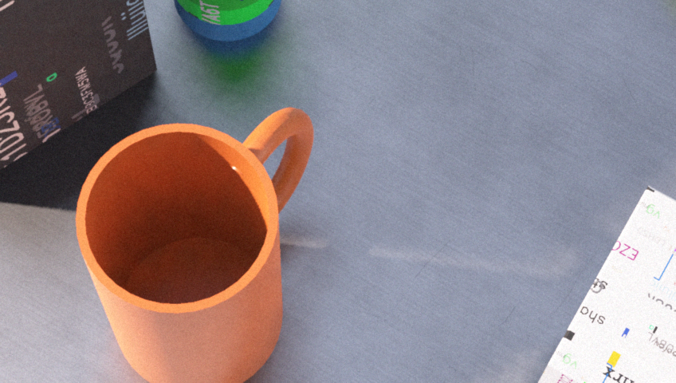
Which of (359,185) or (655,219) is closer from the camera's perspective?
(655,219)

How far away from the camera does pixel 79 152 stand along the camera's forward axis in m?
0.65

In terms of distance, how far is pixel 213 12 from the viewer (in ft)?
2.11

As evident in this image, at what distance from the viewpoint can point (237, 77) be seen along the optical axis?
660 millimetres

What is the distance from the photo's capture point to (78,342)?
618 millimetres

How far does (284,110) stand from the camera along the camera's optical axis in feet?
1.83

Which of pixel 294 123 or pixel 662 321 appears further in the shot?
pixel 294 123

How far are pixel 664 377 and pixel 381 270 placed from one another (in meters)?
0.20

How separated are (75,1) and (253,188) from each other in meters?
0.10

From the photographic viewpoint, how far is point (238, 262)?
0.63 m

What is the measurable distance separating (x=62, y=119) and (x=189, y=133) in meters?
0.13

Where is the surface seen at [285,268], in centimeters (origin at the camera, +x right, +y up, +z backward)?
(-2.1, -3.1, -63.0)

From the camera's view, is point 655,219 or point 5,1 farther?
point 5,1

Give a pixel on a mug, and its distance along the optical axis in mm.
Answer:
(192, 245), 629 mm

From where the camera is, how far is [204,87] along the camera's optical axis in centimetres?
65.8

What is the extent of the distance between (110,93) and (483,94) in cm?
15.5

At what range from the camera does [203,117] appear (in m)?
0.65

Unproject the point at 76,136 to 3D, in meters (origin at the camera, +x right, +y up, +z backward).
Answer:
(-0.107, 0.022, -0.649)
